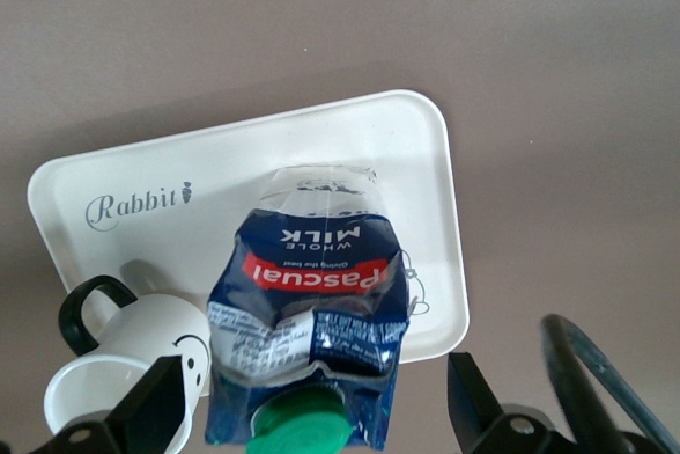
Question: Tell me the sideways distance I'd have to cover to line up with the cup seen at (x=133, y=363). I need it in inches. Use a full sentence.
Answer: In the left-right direction, the cup seen at (x=133, y=363) is displaced from the claw by 4.7 inches to the left.

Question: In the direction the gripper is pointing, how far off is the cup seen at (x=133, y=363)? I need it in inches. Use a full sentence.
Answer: Depth-wise, along the approach, the cup seen at (x=133, y=363) lies in front of the fingers by 4.3 inches.

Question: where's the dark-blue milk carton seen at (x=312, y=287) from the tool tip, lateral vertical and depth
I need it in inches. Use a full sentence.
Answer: Expressed in the hand's own frame, the displacement to the dark-blue milk carton seen at (x=312, y=287) is 0.0 inches to the left, 1.1 inches up and 0.0 inches forward.

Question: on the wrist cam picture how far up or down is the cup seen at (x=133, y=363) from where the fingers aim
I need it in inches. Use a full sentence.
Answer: The TCP, moving up or down in the tool frame to center on the cup seen at (x=133, y=363), needs to go 2.2 inches down.

